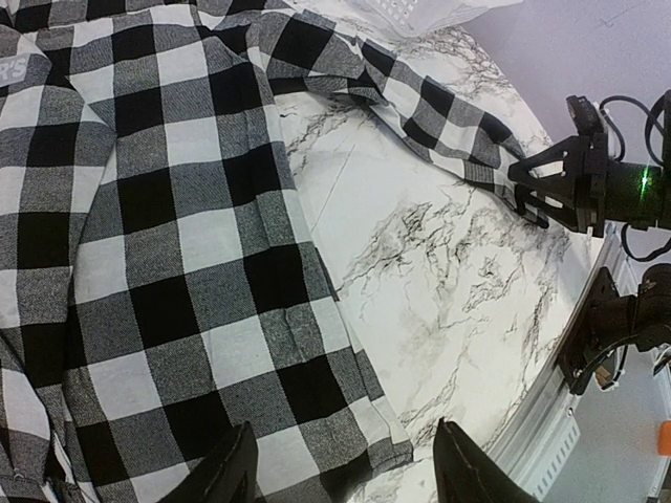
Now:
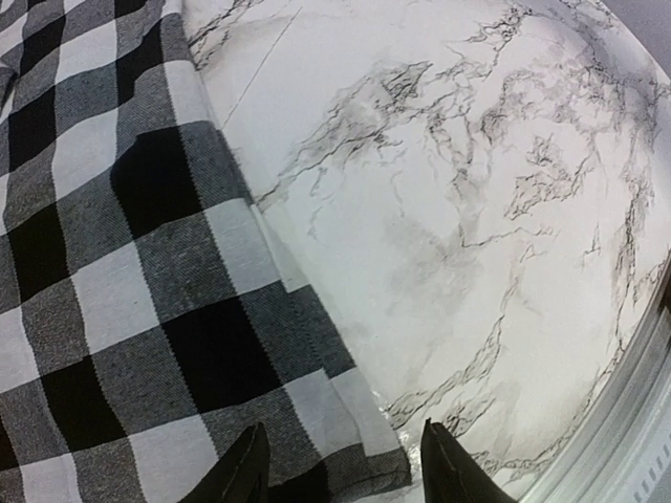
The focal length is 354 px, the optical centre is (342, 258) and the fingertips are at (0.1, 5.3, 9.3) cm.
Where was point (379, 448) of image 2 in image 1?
[399, 439]
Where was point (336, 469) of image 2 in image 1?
[375, 453]
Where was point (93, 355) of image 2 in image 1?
[220, 390]
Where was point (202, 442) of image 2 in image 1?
[298, 443]
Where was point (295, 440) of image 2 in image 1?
[355, 436]
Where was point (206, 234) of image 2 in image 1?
[311, 316]
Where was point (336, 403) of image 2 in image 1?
[376, 415]
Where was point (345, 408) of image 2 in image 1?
[382, 417]
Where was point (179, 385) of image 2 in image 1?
[285, 407]
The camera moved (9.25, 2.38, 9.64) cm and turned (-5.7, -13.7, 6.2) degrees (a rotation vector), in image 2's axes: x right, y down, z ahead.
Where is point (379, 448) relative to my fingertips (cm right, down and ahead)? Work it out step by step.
Same point in image 1: (399, 439)
Lens distortion: too large to triangulate
Estimated depth ≈ 13.0 cm
Right of the camera ≈ 1.5 cm
Down from the camera ≈ 7.8 cm
From the fingertips = (right, down, depth) - fingertips = (1.5, 7.8, 13.0) - (0.1, 5.3, 9.3) = (1.4, 2.5, 3.7) cm
Between the fingers? no
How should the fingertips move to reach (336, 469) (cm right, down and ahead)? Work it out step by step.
Same point in image 1: (375, 453)
Lens distortion: too large to triangulate
Estimated depth ≈ 12.7 cm
Right of the camera ≈ -0.3 cm
Down from the camera ≈ 8.6 cm
From the fingertips = (right, down, depth) - fingertips = (-0.3, 8.6, 12.7) - (0.1, 5.3, 9.3) = (-0.4, 3.3, 3.4) cm
Between the fingers? no
